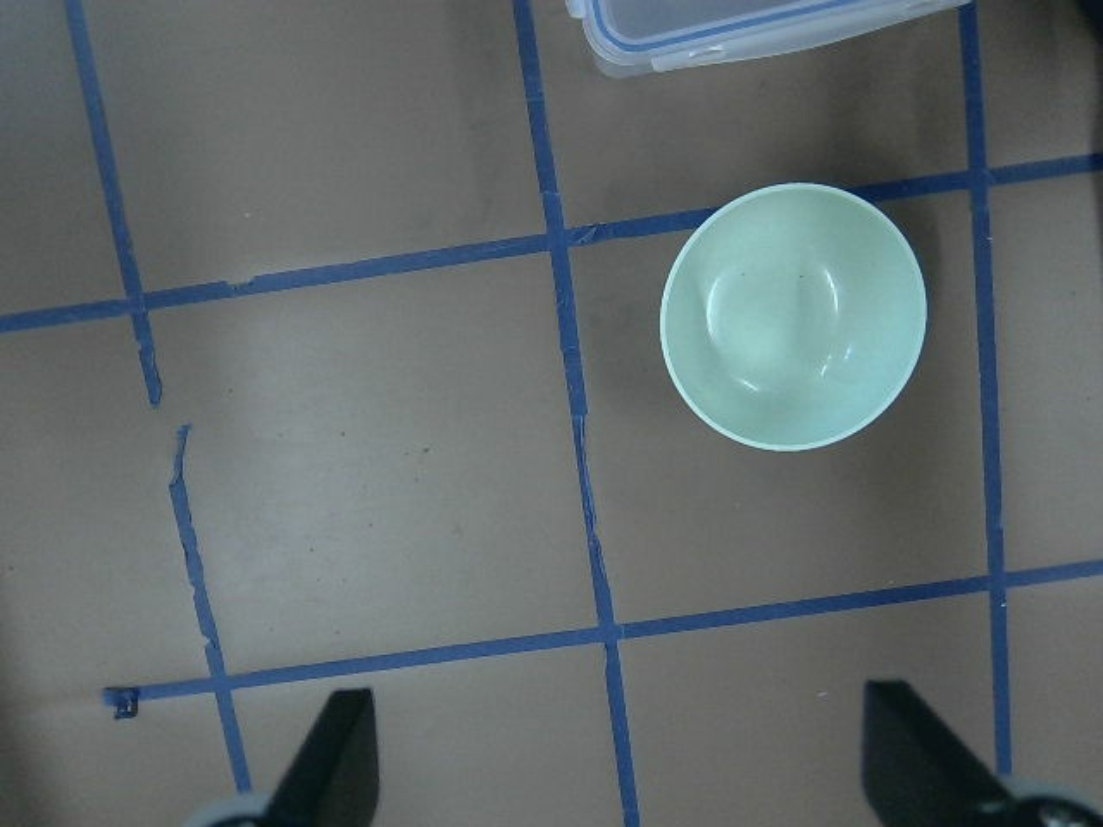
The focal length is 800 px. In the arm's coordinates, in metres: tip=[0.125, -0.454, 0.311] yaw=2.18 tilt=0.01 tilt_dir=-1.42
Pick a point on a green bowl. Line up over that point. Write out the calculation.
Green bowl: pixel (795, 297)
Going straight down, the gripper lands at: (582, 454)
Error right in the picture ≈ 0.123 m
Error up in the picture ≈ 0.089 m
Picture right, in the arm's axes = (cos(yaw), sin(yaw)) = (cos(2.18), sin(2.18)) = (-0.572, 0.820)
Picture up, in the arm's axes = (-sin(yaw), cos(yaw)) = (-0.820, -0.572)
Move = error right × picture right + error up × picture up = 0.123 × (-0.572, 0.820) + 0.089 × (-0.820, -0.572) = (-0.143, 0.050) m
Target = tip + move = (0.125, -0.454) + (-0.143, 0.050) = (-0.018, -0.404) m
Length of the move = √((-0.143)² + 0.050²) = 0.151 m
Lined up to begin with (within 0.02 m)? 0.151 ≥ 0.02, so no
